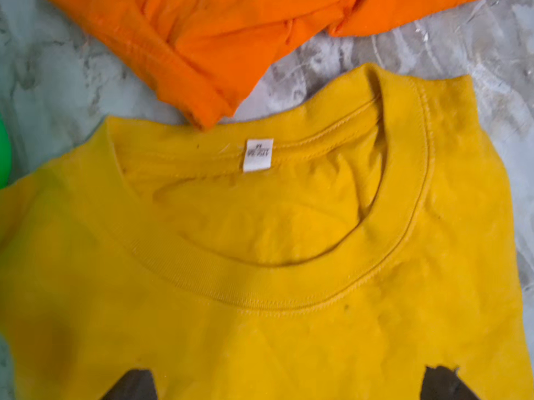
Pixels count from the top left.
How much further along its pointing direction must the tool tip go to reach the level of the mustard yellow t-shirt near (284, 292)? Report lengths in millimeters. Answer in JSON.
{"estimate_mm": 77}

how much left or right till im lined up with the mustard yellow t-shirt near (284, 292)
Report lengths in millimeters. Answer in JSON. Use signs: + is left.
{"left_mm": 4}

